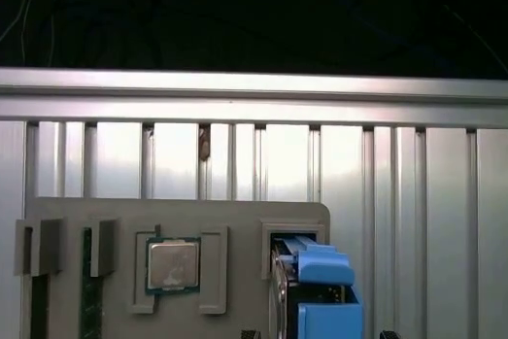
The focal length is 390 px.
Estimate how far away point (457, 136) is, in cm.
29.3
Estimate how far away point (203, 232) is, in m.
0.26
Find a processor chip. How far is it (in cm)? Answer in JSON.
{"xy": [171, 256], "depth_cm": 25.5}
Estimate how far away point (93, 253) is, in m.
0.24
